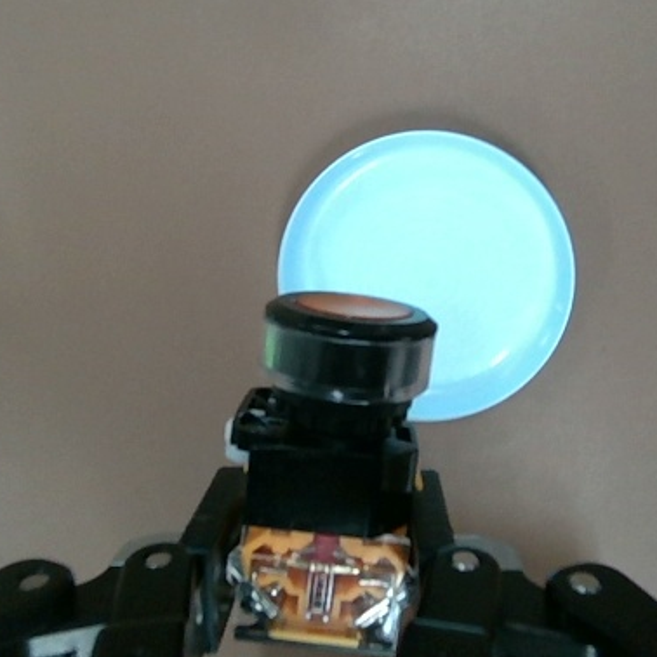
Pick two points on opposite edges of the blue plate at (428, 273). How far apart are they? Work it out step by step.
Physical size ≈ 18.4 cm
Edges: (334, 164), (545, 364)
Size in pixels = √((545 − 334)² + (364 − 164)²) = 291 px
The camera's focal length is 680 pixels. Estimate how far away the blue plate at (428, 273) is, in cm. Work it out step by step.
Depth = focal length × physical size / size in pixels = 680 × 18.4 / 291 = 43.0 cm
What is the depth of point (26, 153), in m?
0.452
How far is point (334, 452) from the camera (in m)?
0.133
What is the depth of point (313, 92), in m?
0.427
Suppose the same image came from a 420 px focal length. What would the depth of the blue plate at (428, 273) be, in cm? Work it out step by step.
Depth = focal length × physical size / size in pixels = 420 × 18.4 / 291 = 26.6 cm
